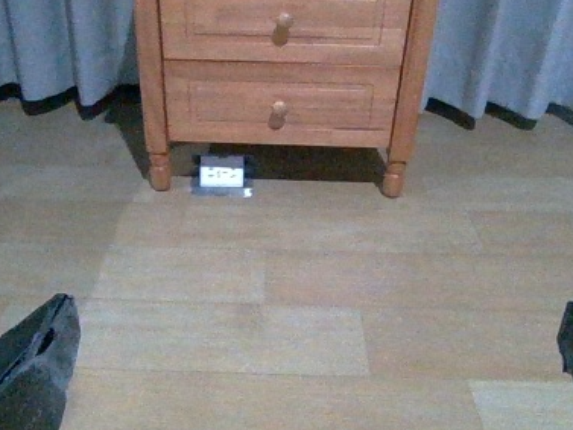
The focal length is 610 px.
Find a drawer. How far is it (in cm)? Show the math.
Pixel: (224, 11)
Edges: (161, 10), (407, 18)
Apparent size = √((407 − 161)² + (18 − 10)²) = 246 px
Physical size ≈ 36.0 cm
Depth = focal length × physical size / apparent size = 610 × 36.0 / 246 = 89.3 cm
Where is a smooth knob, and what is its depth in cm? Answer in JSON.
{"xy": [278, 113], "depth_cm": 94.9}
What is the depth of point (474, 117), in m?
1.307
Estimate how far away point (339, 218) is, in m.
1.044
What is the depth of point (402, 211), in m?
1.062
